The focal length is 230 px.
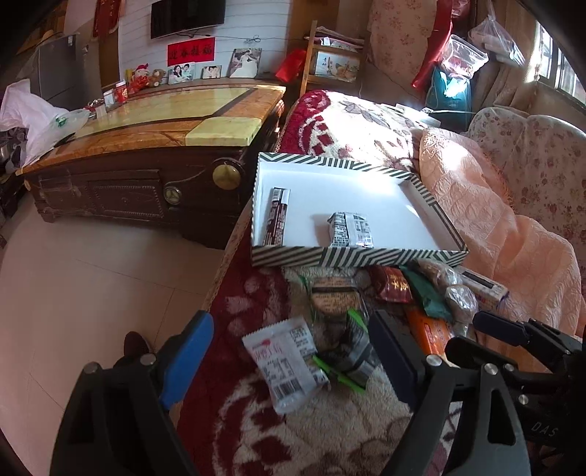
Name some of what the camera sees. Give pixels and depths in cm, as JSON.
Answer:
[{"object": "white wrapped snack", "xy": [351, 229], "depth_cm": 28.2}, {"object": "dark snack bar", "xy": [277, 216], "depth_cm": 29.8}, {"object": "floral blanket", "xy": [330, 432], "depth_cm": 15.2}]

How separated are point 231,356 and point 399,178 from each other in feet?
1.453

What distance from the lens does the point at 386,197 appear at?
0.383m

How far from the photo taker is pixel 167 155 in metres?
0.509

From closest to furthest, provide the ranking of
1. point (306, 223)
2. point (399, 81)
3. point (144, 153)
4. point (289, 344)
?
point (289, 344) < point (306, 223) < point (144, 153) < point (399, 81)

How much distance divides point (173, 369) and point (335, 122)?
515 mm

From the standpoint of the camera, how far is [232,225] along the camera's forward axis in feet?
2.252

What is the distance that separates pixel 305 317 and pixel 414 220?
27.4 centimetres

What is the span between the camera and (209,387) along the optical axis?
0.179 m

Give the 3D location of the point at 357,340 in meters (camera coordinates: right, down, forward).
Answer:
(0.058, 0.076, 0.177)

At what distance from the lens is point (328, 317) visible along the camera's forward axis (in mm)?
207

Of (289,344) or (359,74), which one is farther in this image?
(359,74)

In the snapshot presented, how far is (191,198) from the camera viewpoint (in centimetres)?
61.9

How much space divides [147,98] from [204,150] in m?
0.905

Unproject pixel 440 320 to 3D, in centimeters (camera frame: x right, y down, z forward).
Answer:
(17.4, 8.0, 21.0)

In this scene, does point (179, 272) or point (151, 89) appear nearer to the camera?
point (179, 272)

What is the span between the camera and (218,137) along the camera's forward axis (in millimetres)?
451

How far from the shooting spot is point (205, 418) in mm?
158
